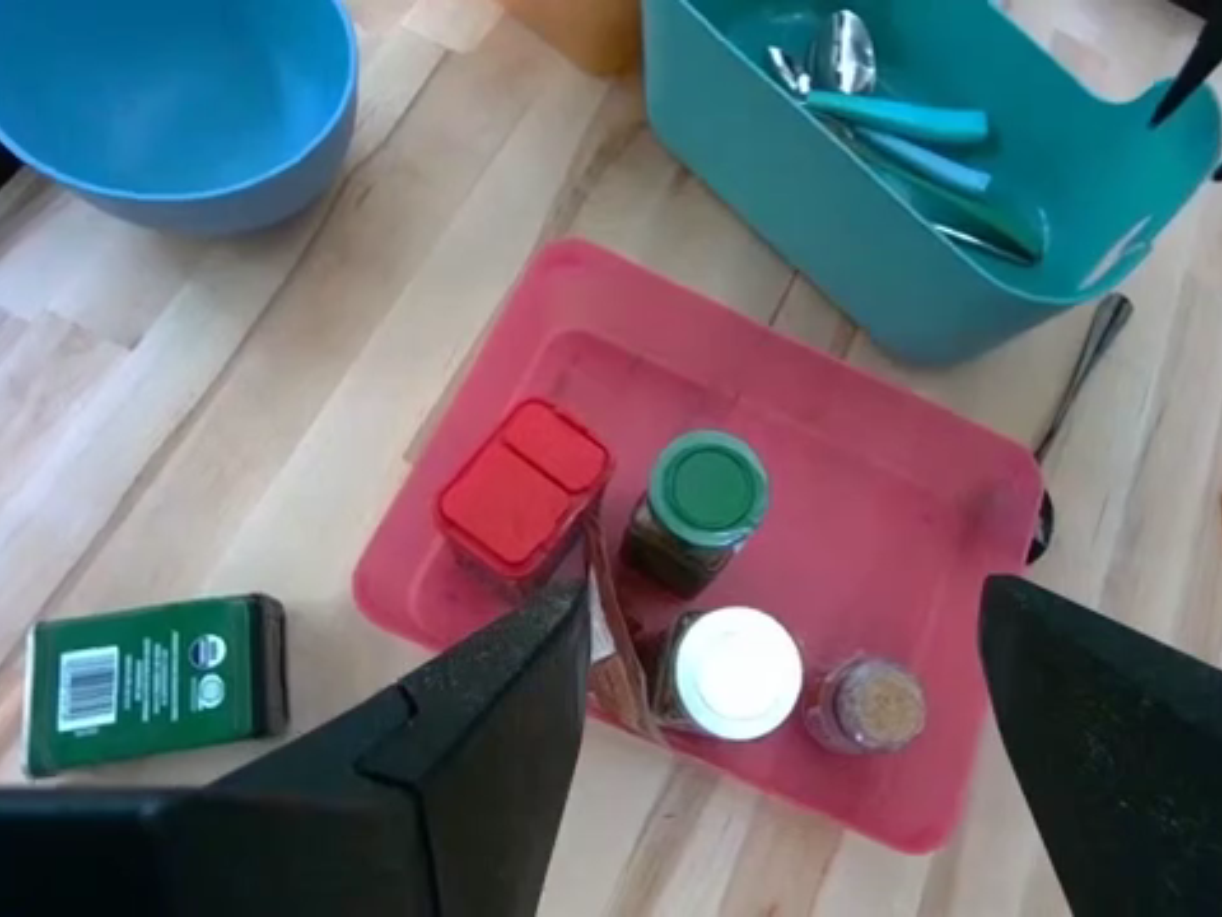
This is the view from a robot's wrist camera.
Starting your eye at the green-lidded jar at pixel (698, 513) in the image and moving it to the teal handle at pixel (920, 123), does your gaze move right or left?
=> right
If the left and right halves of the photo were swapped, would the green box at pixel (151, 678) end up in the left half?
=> no
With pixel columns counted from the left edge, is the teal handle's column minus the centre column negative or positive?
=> positive
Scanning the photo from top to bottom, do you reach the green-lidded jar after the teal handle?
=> yes
